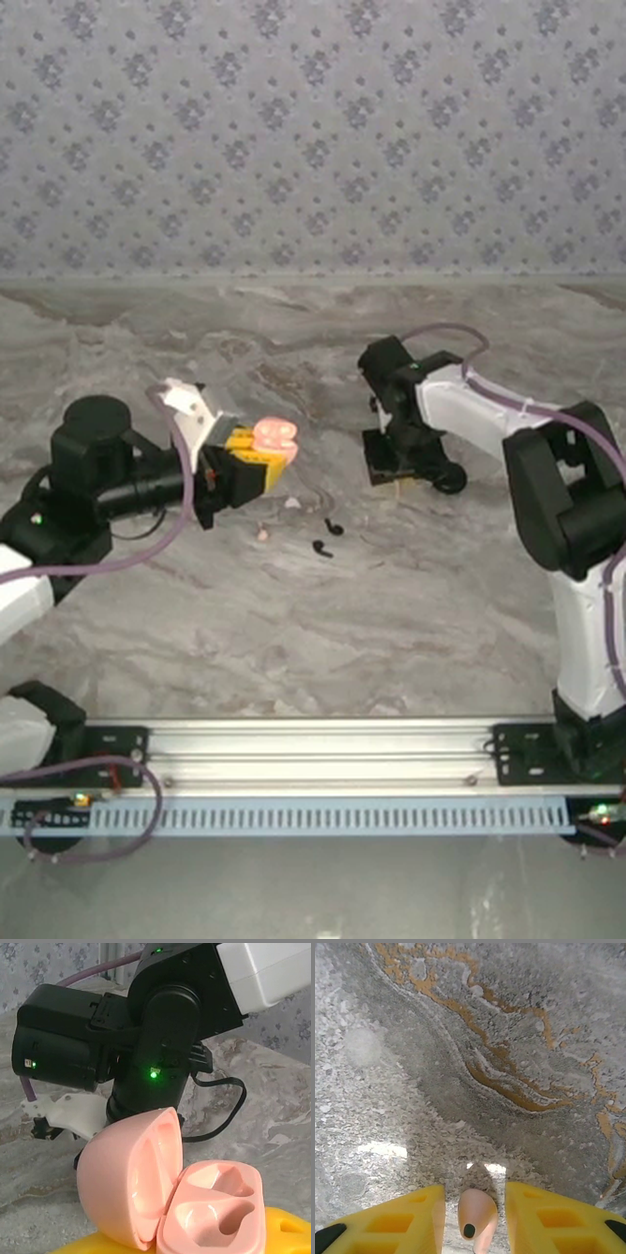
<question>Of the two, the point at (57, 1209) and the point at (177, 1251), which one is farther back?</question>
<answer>point at (57, 1209)</answer>
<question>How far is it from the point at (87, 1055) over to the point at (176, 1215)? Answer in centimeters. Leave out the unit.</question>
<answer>21.1</answer>
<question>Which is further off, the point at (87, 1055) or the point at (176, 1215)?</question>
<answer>point at (87, 1055)</answer>
